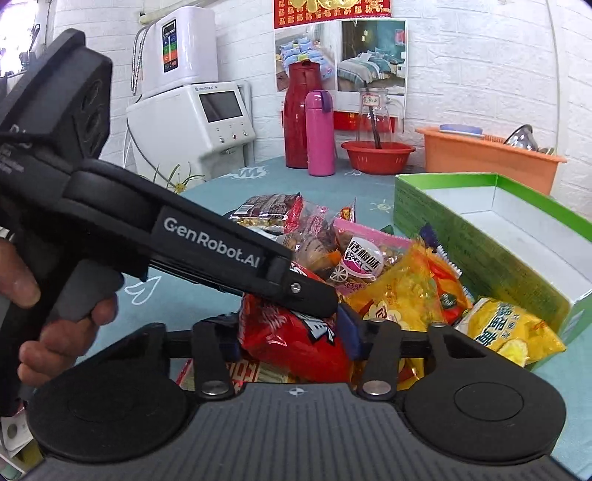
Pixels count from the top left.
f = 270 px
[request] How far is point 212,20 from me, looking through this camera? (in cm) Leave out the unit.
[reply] 65.6
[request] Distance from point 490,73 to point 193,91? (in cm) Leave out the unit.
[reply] 81.0
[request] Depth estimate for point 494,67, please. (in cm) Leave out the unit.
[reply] 45.6
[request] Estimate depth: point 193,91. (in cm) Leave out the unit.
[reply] 66.3
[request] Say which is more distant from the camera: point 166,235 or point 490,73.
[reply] point 490,73
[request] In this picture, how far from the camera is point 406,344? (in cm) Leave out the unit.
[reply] 8.4
